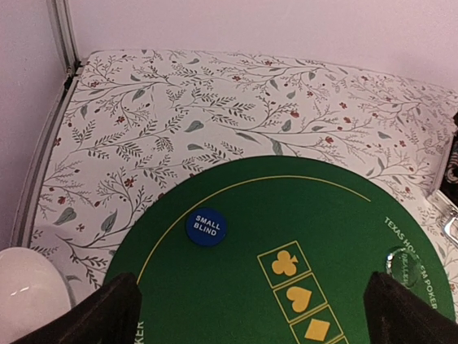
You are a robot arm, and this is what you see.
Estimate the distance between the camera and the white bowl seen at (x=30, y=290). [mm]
About 203 millimeters from the camera.
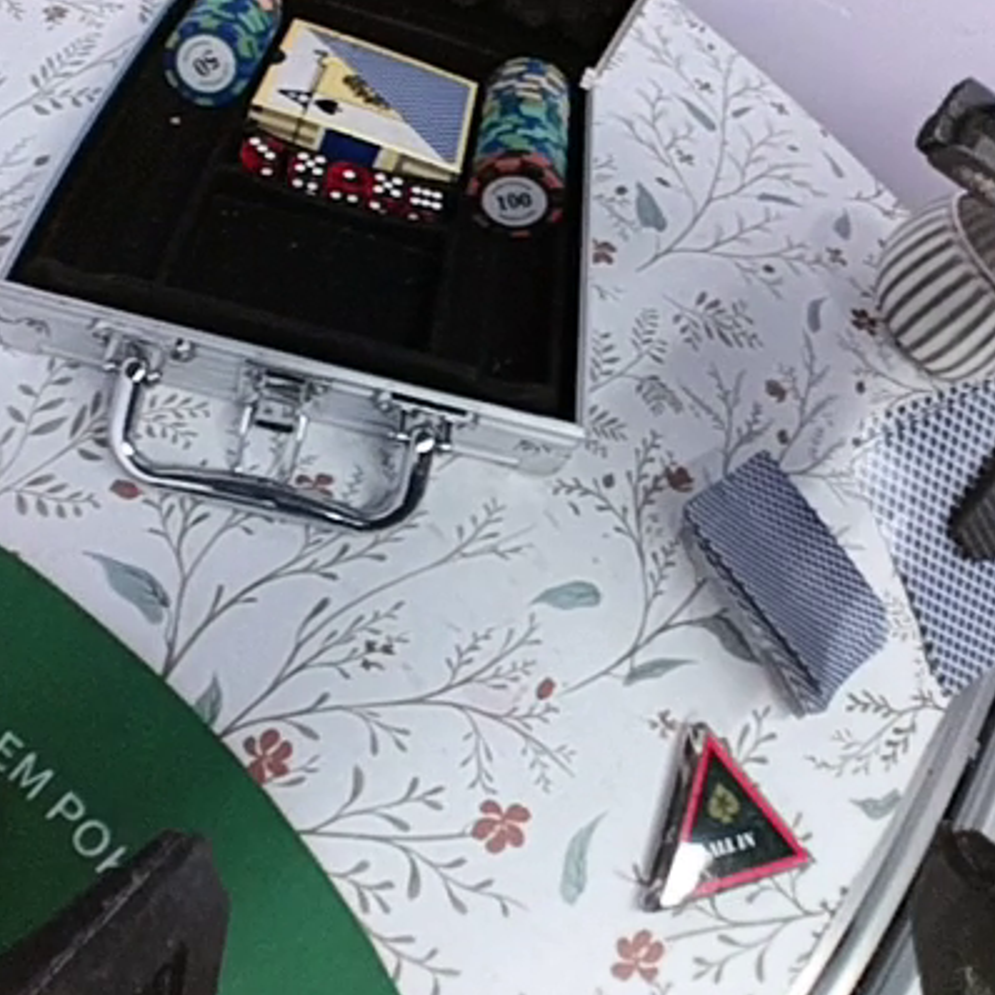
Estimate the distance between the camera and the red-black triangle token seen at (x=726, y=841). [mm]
About 260 millimeters from the camera.
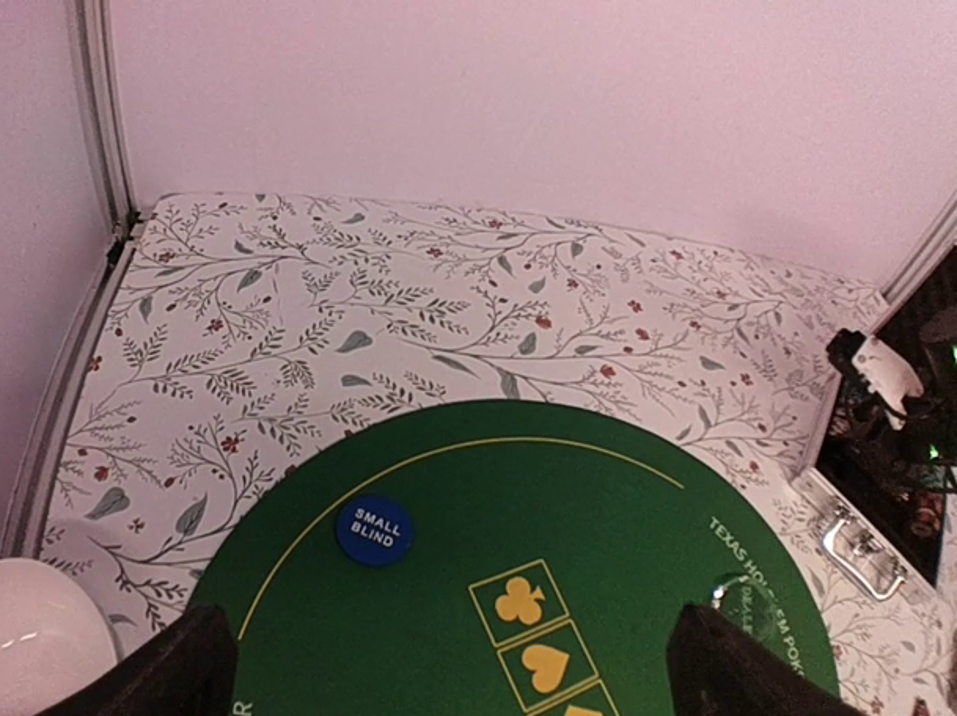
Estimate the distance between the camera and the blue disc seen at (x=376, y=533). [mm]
About 326 millimeters from the camera.
